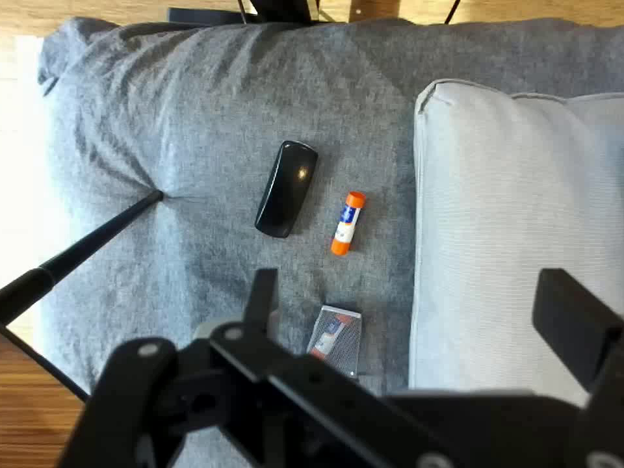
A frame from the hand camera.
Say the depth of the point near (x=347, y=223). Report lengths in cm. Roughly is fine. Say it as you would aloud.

seventy-five centimetres

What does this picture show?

A black gripper is over a grey cushioned surface holding a shiny black case, an orange-capped glue stick, a small clear package and a pale cushion.

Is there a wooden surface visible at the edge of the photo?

Yes, a wooden surface is visible at the edge.

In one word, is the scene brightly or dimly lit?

Brightly

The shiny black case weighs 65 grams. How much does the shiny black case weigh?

65 grams

